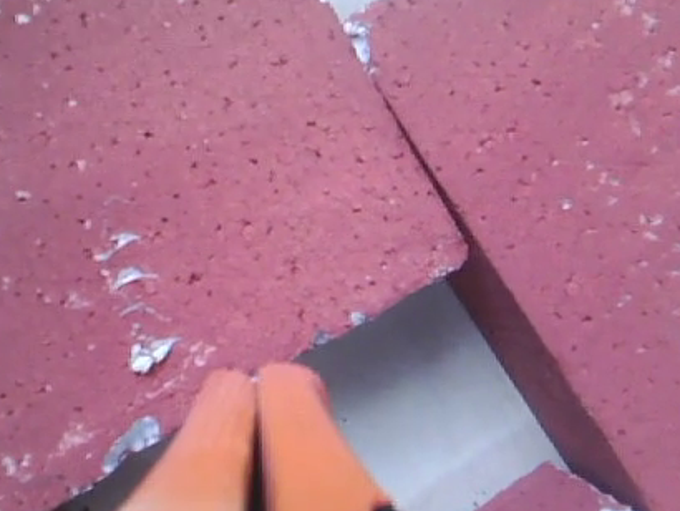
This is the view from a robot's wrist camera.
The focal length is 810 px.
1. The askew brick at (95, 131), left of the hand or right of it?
left
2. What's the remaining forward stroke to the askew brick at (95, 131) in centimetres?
I'd say 8cm.
